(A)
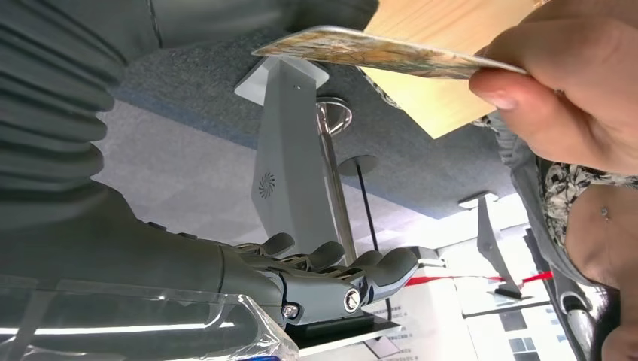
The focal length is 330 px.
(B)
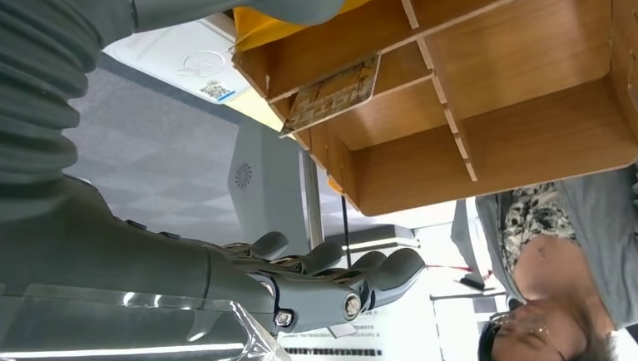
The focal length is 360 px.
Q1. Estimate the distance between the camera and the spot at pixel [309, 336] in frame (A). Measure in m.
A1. 0.829

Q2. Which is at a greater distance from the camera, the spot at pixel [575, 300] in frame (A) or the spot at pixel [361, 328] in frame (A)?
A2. spot at pixel [575, 300] in frame (A)

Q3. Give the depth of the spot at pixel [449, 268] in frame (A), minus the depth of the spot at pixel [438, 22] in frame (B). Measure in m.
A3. 5.215

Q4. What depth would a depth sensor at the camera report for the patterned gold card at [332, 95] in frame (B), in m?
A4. 0.192

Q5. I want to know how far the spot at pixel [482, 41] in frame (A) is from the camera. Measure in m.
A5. 0.369

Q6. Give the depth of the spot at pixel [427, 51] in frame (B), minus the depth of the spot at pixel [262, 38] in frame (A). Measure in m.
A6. -1.048

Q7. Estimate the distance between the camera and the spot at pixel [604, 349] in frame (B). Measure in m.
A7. 0.673

